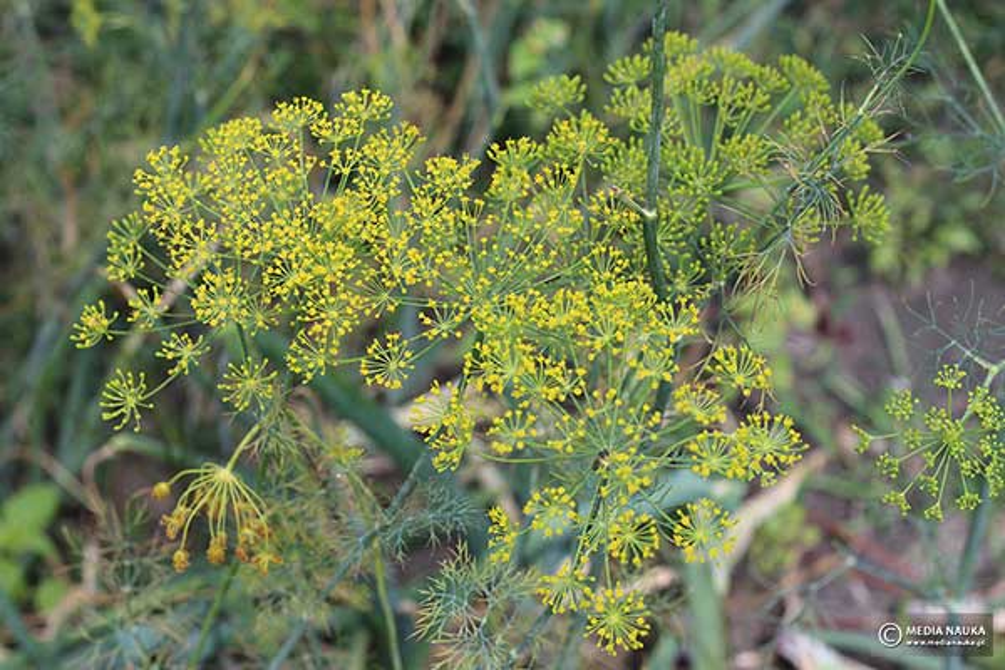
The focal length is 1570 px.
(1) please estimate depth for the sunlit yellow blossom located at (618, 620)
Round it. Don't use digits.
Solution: Nineteen inches
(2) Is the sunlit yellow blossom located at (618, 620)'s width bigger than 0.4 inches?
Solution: Yes
